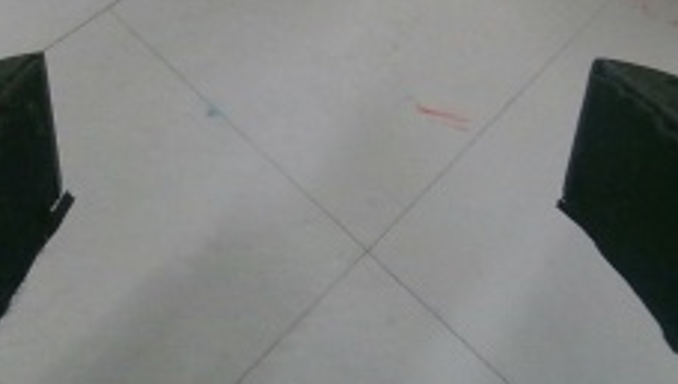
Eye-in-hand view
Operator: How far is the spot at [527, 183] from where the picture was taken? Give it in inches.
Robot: 6.4 inches
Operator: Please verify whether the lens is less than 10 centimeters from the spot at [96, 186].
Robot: no
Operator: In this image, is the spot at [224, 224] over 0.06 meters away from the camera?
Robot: yes
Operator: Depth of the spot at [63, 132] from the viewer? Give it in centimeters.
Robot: 14.8 centimeters
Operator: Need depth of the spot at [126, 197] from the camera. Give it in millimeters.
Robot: 144 millimeters
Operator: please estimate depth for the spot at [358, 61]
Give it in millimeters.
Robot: 170 millimeters
